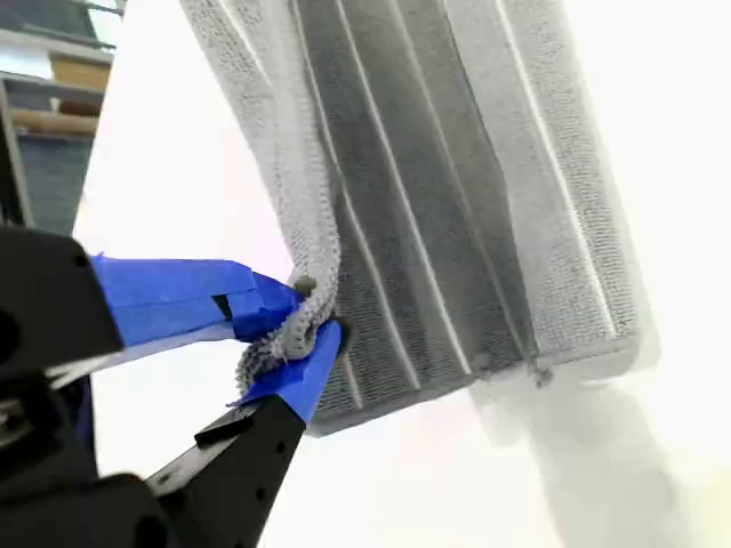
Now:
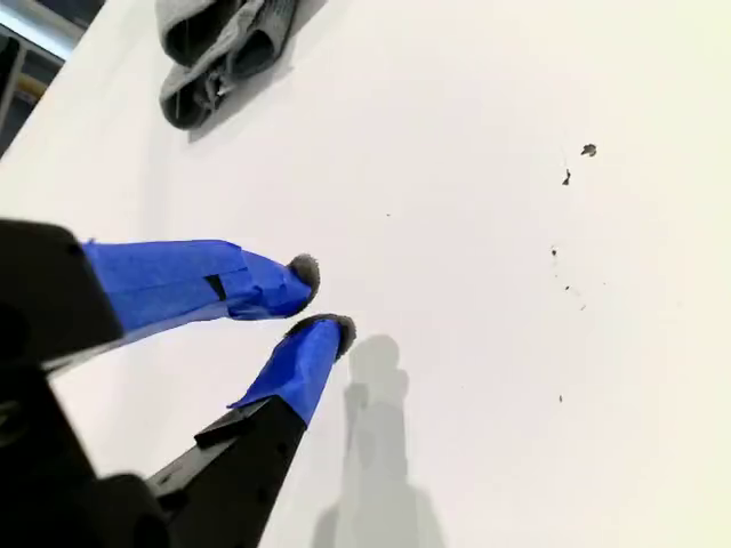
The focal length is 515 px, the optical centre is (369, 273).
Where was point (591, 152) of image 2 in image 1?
out of view
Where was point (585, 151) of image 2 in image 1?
out of view
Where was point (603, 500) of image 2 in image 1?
out of view
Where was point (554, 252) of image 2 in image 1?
out of view
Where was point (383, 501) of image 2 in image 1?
out of view
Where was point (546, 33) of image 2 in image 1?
out of view
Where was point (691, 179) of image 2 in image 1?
out of view
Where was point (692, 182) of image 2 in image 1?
out of view
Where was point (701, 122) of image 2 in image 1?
out of view
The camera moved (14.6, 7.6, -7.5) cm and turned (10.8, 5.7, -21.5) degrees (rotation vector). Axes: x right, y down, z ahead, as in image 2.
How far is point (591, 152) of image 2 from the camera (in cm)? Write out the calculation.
Same point in image 1: out of view, so can't triangulate
Depth by eye: about 13.3 cm
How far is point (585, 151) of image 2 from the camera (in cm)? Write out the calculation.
Same point in image 1: out of view, so can't triangulate
Depth by eye: about 13.4 cm
